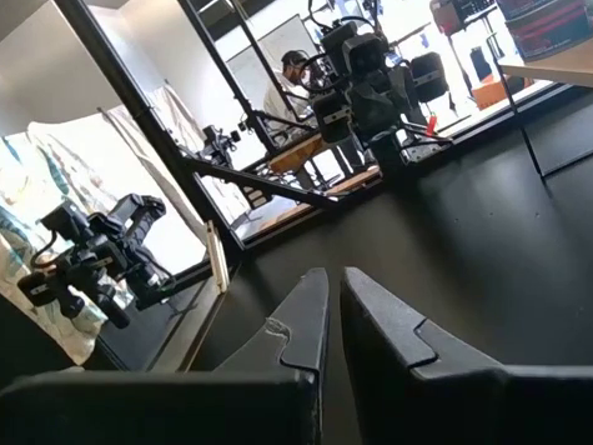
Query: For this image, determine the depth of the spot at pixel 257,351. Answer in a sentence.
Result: From the viewpoint of this photo, the spot at pixel 257,351 is 0.06 metres away.
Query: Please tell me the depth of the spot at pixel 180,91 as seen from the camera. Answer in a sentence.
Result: The camera sees the spot at pixel 180,91 at a depth of 3.51 metres.
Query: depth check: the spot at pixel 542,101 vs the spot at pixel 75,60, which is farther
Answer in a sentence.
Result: In this photo, of the spot at pixel 542,101 and the spot at pixel 75,60, the more distant one is the spot at pixel 75,60.
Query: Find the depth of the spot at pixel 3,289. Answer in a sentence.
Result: Seen from the camera, the spot at pixel 3,289 lies at a depth of 2.35 metres.
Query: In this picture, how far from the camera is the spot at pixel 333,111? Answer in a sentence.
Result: From where the picture was taken, the spot at pixel 333,111 is about 0.58 metres away.
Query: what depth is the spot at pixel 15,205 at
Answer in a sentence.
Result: Measured from the camera, the spot at pixel 15,205 is 2.54 metres away.
